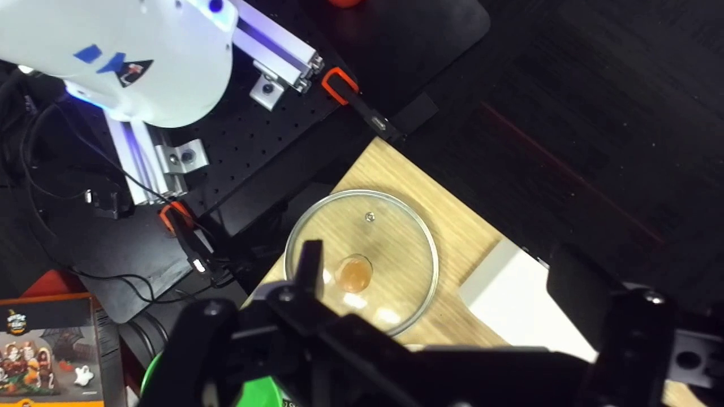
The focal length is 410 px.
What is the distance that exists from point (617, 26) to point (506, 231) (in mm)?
618

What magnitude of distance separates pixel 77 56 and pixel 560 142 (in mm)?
1122

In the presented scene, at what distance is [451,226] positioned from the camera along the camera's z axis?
443 millimetres

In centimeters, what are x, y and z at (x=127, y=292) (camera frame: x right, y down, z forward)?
(-28.9, 10.8, 51.1)

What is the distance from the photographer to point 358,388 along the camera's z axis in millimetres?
86

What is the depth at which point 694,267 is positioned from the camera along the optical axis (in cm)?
108.8

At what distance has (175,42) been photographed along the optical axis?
354mm

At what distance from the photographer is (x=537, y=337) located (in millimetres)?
378

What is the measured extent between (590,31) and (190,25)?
3.656 feet

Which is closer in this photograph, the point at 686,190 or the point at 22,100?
the point at 22,100

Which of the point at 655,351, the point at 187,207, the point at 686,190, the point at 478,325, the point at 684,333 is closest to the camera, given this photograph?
the point at 655,351

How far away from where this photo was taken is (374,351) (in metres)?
0.086

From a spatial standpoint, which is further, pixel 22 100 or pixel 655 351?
pixel 22 100

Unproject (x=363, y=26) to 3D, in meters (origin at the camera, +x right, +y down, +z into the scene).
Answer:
(0.002, -0.197, 0.457)

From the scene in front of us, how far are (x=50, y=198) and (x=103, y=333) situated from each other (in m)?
0.266

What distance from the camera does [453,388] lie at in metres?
0.073

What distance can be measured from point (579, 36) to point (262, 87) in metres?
1.009

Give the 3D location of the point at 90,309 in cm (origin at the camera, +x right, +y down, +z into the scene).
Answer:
(-42.9, 16.5, 65.5)

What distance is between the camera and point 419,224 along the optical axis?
441mm

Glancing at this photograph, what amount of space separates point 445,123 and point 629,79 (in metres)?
0.489

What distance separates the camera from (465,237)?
1.449 feet

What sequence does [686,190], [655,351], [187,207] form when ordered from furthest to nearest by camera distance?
[686,190] > [187,207] > [655,351]

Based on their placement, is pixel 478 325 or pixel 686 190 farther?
pixel 686 190
